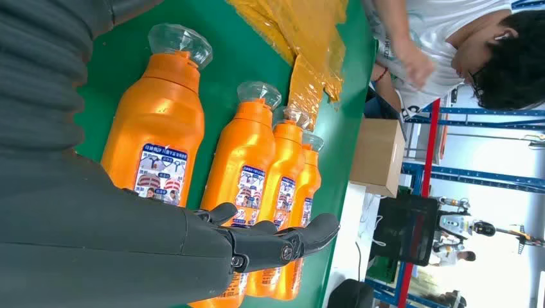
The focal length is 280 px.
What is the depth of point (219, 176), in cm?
34.0
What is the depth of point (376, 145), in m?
0.860
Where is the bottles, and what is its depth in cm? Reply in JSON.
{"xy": [157, 138], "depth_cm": 23.0}
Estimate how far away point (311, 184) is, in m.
0.494
